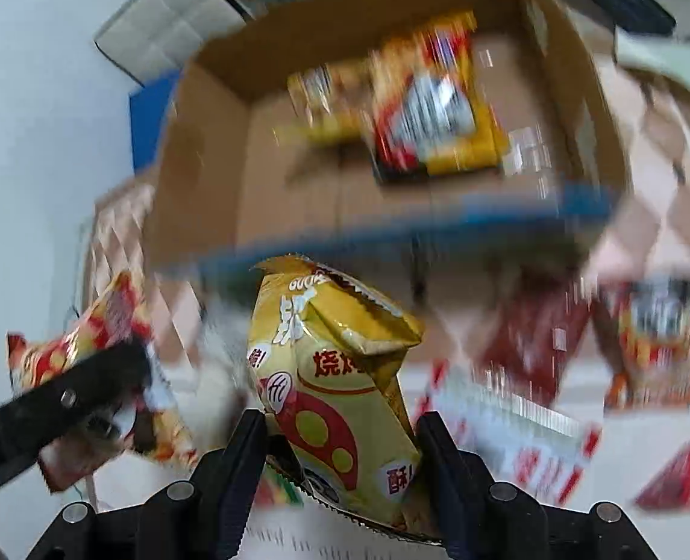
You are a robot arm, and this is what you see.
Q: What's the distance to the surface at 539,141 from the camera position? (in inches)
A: 10.8in.
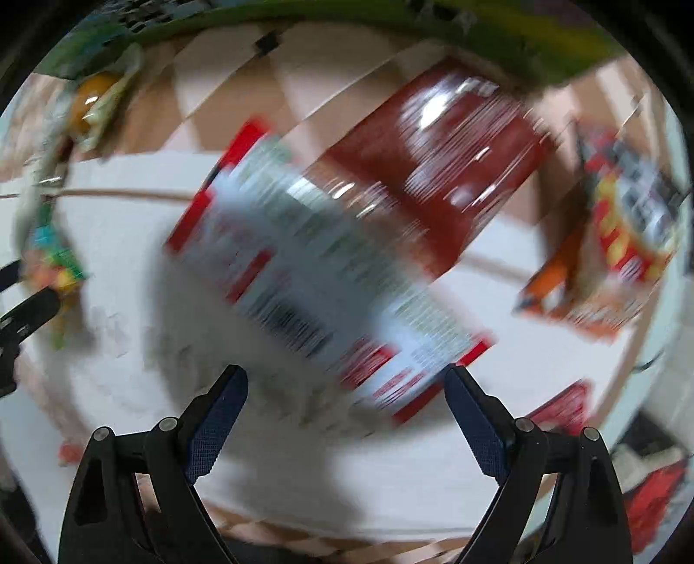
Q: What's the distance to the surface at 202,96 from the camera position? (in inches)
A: 3.5in.
